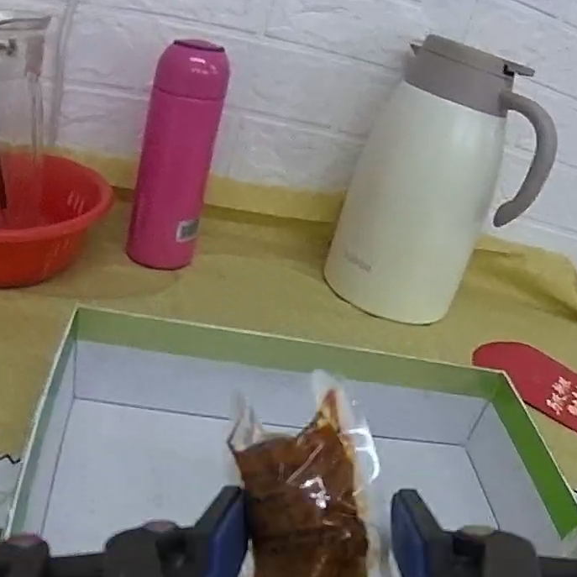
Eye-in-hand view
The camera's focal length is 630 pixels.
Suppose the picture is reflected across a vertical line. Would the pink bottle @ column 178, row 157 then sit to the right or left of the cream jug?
right
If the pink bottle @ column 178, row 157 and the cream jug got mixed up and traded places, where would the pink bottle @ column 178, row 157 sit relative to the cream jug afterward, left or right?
right
